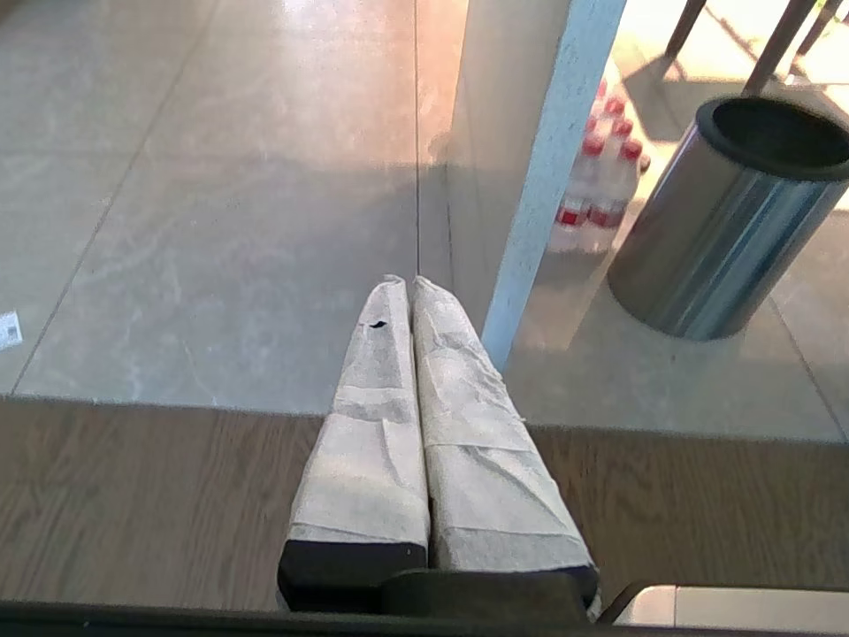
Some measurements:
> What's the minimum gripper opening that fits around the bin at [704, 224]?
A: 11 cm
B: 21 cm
B
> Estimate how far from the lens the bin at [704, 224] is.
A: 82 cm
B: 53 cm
A
